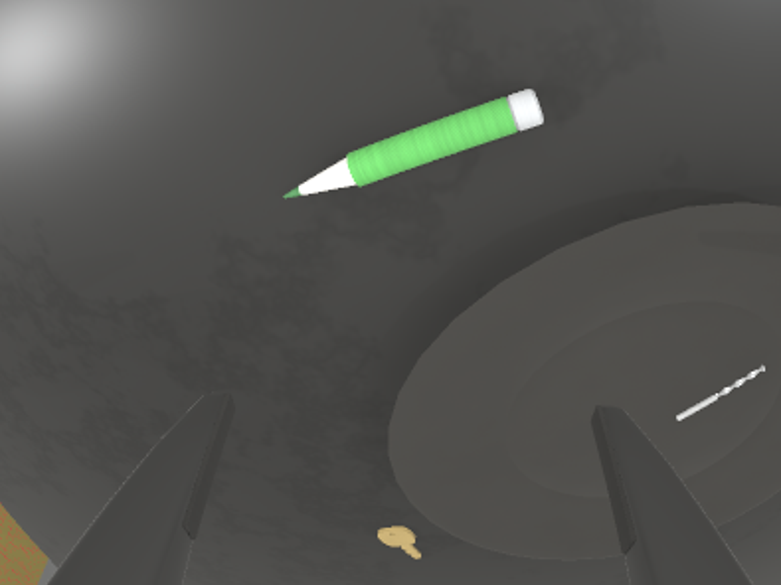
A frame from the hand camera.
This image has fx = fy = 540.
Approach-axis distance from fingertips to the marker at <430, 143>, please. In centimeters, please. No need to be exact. 9 centimeters.
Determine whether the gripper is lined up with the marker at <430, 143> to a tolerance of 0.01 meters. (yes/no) No.
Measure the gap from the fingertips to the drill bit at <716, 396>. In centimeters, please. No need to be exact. Around 21 centimeters, I'd say.
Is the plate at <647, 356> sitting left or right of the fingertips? I'd say right.
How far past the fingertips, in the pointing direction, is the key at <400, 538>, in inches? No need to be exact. 4 inches or so.
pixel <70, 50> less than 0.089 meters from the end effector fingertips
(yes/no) No.
